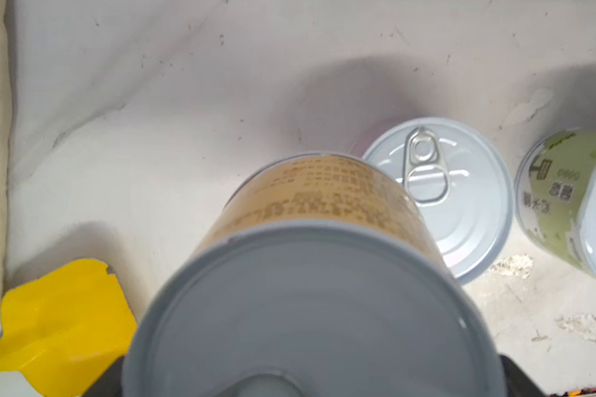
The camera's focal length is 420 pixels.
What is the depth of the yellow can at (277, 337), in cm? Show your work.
Physical size ≈ 6.8 cm
Edge pixels: (134, 337), (490, 337)
Size in pixels = 490 − 134 = 356 px
Distance = focal length × physical size ÷ size in pixels = 420 × 6.8 ÷ 356 = 8.0 cm
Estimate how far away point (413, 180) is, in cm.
19.0
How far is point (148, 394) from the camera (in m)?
0.082
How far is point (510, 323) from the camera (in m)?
0.256
